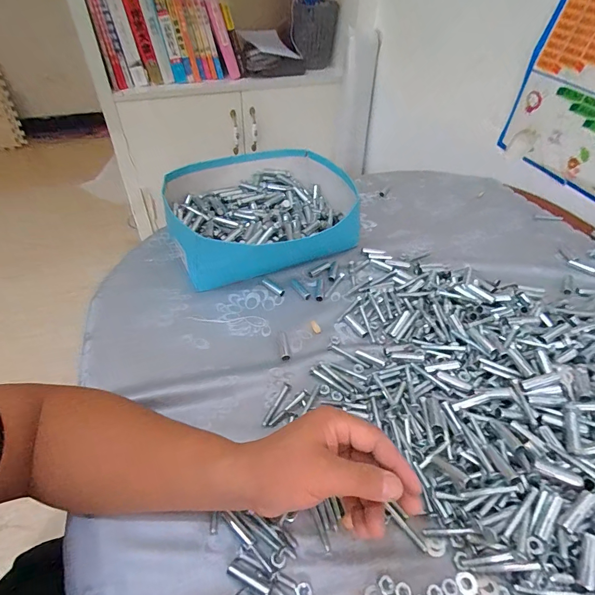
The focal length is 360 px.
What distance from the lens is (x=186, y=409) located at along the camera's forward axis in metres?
0.401

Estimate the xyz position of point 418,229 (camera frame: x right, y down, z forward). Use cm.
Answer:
(22.4, -12.6, 67.1)

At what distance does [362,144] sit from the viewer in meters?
1.337

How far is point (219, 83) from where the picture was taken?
44.08 inches

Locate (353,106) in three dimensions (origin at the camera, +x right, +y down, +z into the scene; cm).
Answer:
(19.5, -66.3, 126.1)

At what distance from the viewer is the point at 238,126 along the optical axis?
115.8 centimetres

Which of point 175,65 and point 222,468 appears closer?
point 222,468

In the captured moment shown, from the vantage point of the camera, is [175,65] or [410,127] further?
[410,127]

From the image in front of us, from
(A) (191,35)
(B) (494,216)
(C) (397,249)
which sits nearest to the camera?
(C) (397,249)

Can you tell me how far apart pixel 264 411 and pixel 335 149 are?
3.926ft

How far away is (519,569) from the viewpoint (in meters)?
0.298

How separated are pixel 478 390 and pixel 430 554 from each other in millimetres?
174

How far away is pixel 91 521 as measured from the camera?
327 mm

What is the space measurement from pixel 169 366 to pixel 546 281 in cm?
56.7

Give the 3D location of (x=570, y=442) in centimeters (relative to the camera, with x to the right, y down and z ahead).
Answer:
(27.2, 14.4, 36.2)

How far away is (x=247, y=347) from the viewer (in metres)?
0.466

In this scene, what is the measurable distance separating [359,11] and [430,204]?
798mm

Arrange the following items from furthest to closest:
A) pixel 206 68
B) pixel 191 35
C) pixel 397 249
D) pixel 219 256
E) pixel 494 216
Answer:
1. pixel 206 68
2. pixel 191 35
3. pixel 494 216
4. pixel 397 249
5. pixel 219 256

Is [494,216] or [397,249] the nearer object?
[397,249]

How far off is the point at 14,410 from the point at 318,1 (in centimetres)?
136.3

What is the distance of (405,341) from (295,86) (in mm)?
1059

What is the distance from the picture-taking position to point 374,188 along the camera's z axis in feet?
2.494

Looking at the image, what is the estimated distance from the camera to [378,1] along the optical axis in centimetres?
107.9
